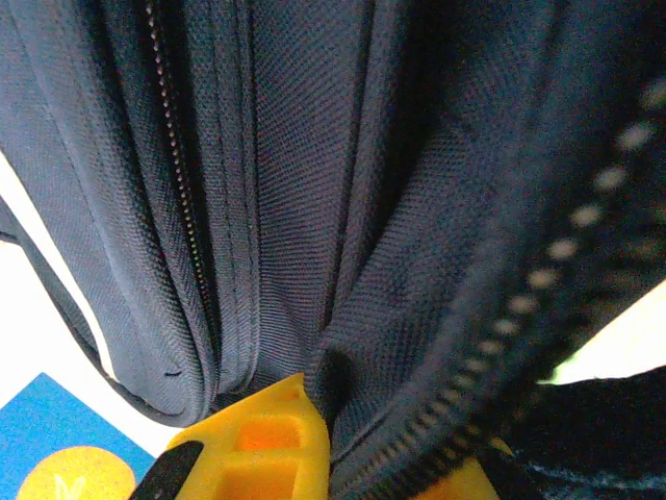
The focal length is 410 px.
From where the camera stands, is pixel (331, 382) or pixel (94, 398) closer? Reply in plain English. Pixel (331, 382) is in front.
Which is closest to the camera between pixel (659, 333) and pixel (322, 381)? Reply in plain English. Pixel (322, 381) is nearer.
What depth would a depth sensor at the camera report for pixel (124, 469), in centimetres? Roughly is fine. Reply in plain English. That's 66 centimeters.
